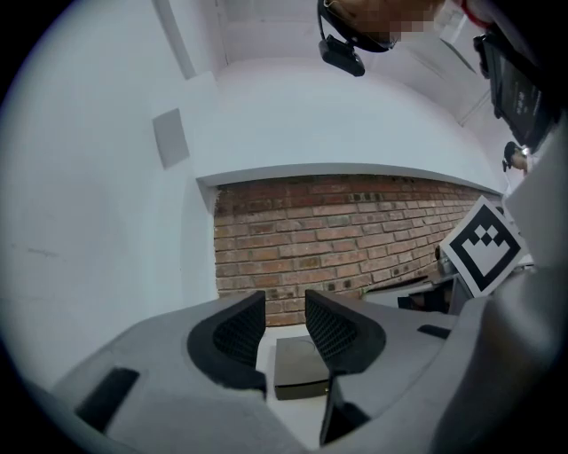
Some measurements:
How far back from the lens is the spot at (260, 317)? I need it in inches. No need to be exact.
approx. 3 inches
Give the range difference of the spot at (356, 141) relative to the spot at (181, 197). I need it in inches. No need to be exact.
approx. 5 inches
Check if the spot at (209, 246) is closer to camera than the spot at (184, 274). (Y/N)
N
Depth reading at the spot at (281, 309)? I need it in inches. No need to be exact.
approx. 21 inches
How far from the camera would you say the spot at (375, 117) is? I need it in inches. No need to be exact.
approx. 24 inches
